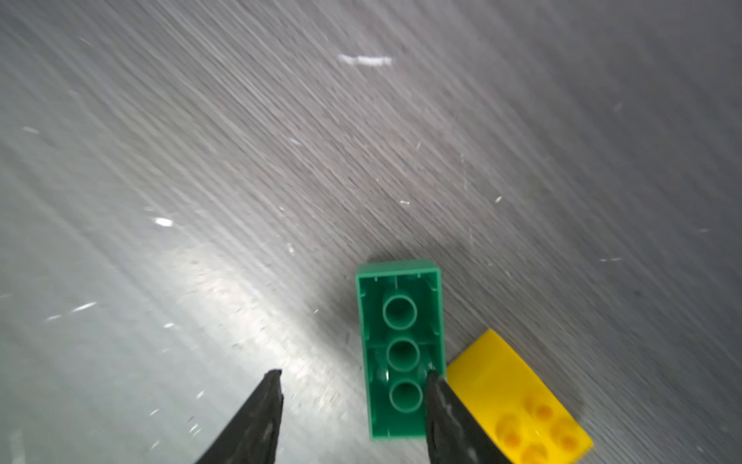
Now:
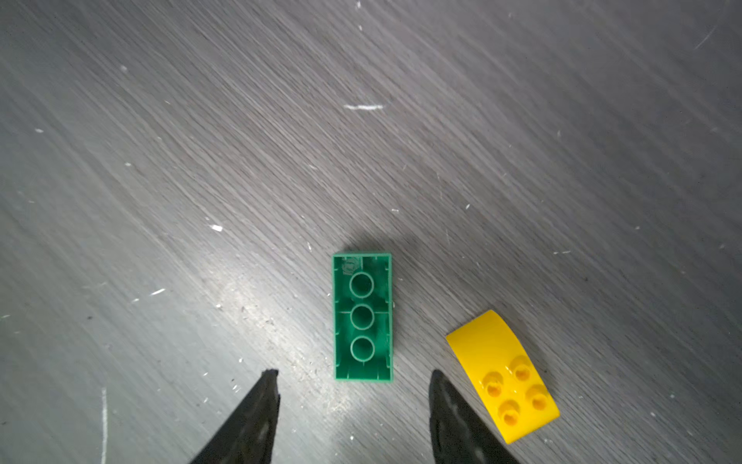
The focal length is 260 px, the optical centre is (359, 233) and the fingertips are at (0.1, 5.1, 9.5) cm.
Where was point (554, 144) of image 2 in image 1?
[612, 121]
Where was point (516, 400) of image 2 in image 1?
[541, 442]
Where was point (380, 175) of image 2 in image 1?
[386, 155]
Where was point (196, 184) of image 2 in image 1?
[132, 161]
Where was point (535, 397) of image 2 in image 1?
[564, 434]
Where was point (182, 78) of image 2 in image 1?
[107, 8]
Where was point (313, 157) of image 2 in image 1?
[296, 127]
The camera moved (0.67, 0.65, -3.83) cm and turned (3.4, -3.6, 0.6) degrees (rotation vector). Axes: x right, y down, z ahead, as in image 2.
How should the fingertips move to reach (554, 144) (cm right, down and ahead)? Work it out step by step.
Match in image 1: (612, 121)
Lens distortion: small
Corrected for the turn = (612, 121) rotated by (-3.4, 3.6, -0.6) degrees = (638, 129)
Parallax in x = 638 − 554 = 84 px
Pixels from centre = 638 − 359 = 279 px
Depth = (focal length × move right − pixels from centre × move ahead) / parallax = (260 × 0.67 − 279 × (-3.83)) / 84 = (174.2 − (-1068.57)) / 84 = 1242.77 / 84 = 14.8 cm
Right of the camera ≈ 11.2 cm
Down from the camera ≈ -4.8 cm
Offset = (right, down, depth) − fingertips = (11.2, -4.8, 14.8) − (0.1, 5.1, 9.5) = (11.1, -9.9, 5.3) cm
Is that point where the fingertips would close? no
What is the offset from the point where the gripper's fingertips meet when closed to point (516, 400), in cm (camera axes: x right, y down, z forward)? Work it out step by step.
Match in image 1: (541, 442)
Lens distortion: small
Corrected for the turn = (541, 442) rotated by (-3.4, 3.6, -0.6) degrees = (580, 478)
Parallax in y = 478 − 400 = 78 px
Pixels from centre = 478 − 233 = 245 px
Depth = (focal length × move down − pixels from centre × move ahead) / parallax = (260 × 0.65 − 245 × (-3.83)) / 78 = (169 − (-938.35)) / 78 = 1107.35 / 78 = 14.2 cm
Right of the camera ≈ 8.6 cm
Down from the camera ≈ 8.5 cm
Offset = (right, down, depth) − fingertips = (8.6, 8.5, 14.2) − (0.1, 5.1, 9.5) = (8.5, 3.4, 4.7) cm
Is that point where the fingertips would close? no
